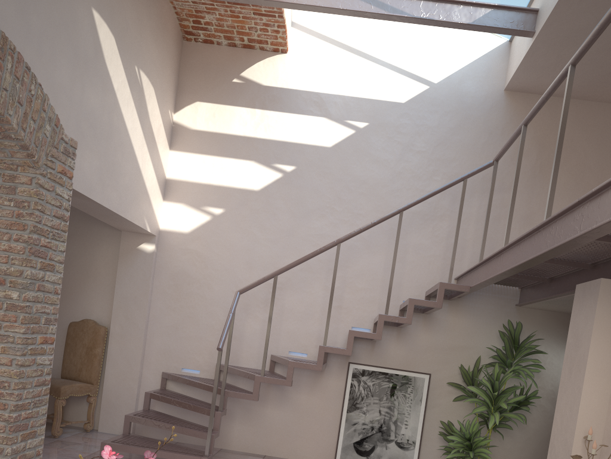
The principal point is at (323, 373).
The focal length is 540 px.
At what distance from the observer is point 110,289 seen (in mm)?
6061

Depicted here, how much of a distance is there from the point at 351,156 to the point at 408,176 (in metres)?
0.65

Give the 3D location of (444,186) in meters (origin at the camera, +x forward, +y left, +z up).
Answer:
(4.93, -1.10, 1.71)

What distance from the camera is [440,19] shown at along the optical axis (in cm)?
483

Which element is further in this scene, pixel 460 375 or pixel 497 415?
pixel 460 375

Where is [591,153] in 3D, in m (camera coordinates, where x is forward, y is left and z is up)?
(5.74, -2.84, 2.34)

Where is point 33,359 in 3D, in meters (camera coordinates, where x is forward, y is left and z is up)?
(3.91, 2.10, 0.11)

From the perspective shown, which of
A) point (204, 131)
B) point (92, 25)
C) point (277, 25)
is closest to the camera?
point (92, 25)

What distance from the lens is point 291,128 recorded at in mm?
5873

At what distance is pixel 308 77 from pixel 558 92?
263 cm

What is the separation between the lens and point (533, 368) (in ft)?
18.3

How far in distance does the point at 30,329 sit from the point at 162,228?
253 cm

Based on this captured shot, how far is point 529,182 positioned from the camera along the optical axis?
19.0 feet

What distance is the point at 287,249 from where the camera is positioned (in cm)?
594

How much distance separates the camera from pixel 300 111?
586 centimetres

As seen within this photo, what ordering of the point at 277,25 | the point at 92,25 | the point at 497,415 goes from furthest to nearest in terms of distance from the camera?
1. the point at 277,25
2. the point at 497,415
3. the point at 92,25

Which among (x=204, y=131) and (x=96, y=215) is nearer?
(x=96, y=215)

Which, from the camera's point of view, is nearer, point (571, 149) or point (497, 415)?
point (497, 415)

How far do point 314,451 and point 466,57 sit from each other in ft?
14.9

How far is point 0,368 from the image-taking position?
3763mm

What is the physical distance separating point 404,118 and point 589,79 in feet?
5.94

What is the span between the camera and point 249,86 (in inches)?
231

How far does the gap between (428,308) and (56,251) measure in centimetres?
338
